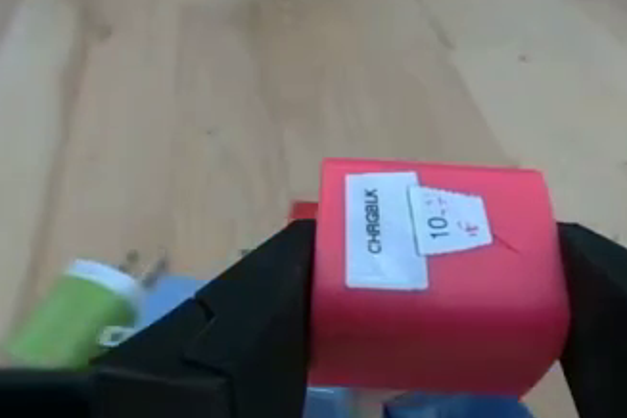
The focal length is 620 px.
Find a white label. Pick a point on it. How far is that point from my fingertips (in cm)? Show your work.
Where the fingertips would meet: pixel (427, 243), depth ≈ 10.9 cm
White label: pixel (388, 267), depth ≈ 9.2 cm
Ahead = object depth - fingertip depth = 9.2 - 10.9 = -1.7 cm
Right of the fingertips ≈ -0.7 cm
Down from the fingertips ≈ 0.1 cm
Distance = √(ahead² + right² + down²) = √((-1.7)² + (-0.7)² + 0.1²) = 1.8 cm
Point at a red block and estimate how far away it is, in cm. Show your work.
Location: (455, 336)
Edges: (436, 389), (447, 165)
Size in the image = √((447 - 436)² + (389 - 165)²) = 224 px
Physical size ≈ 3.6 cm
Distance from the camera = focal length × physical size / size in the image = 620 × 3.6 / 224 = 10.0 cm
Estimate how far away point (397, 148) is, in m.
0.27
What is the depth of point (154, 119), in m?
0.29
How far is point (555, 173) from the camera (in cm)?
26.2
